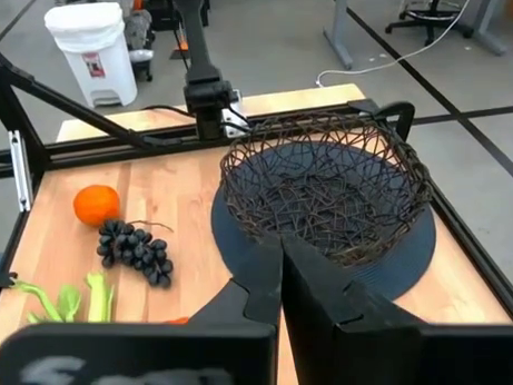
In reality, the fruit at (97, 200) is 7.2cm wide.
